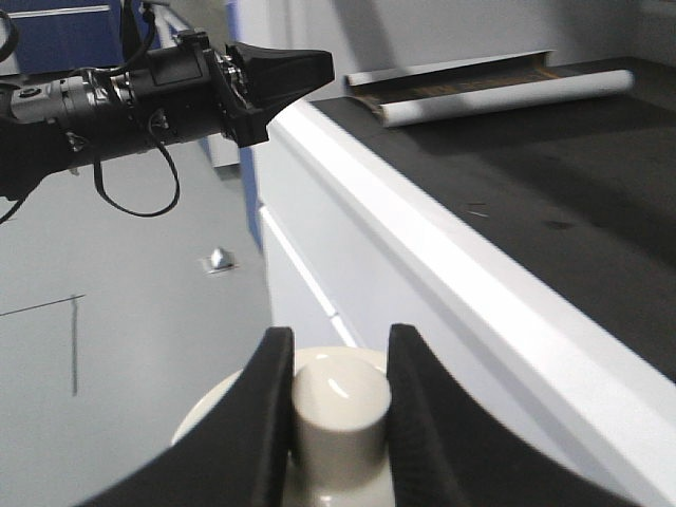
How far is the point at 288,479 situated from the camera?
108 mm

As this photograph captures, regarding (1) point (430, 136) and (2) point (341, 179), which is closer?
(2) point (341, 179)

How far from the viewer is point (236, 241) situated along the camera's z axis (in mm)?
2060

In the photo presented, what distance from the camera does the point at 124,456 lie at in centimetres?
120.3

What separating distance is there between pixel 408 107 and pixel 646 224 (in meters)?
0.335

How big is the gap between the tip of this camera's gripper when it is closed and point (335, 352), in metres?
0.004

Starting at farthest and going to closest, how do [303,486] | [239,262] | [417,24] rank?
[239,262] > [417,24] > [303,486]

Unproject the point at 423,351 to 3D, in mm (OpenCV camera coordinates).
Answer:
(17, 23, 109)

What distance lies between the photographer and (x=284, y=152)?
0.768 meters

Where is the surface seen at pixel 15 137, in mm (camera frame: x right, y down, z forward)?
(-186, -57, 302)

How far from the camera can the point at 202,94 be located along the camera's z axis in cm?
33.7

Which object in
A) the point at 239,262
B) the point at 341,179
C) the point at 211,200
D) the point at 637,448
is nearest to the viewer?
the point at 637,448

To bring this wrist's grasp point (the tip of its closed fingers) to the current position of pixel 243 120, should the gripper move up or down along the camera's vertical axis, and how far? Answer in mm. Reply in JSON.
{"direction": "up", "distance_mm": 100}

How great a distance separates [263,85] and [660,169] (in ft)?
1.609

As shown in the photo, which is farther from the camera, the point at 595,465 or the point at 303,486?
the point at 595,465

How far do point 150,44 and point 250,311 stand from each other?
1.395 meters

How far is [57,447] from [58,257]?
0.926 meters

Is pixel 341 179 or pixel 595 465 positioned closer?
pixel 595 465

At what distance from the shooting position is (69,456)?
1.204 m

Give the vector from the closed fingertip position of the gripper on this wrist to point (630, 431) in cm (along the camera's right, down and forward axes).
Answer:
(15.6, 7.5, 16.7)

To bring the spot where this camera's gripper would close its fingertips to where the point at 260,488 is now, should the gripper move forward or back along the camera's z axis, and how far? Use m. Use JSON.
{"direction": "back", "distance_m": 0.055}

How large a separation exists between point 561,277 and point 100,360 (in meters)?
1.392

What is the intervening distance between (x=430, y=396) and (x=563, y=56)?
3.499ft

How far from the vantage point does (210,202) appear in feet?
7.796

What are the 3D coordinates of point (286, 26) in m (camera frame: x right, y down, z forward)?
(-0.082, -0.320, 0.798)

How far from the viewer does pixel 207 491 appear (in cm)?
6.0

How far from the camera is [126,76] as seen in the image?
0.327 meters
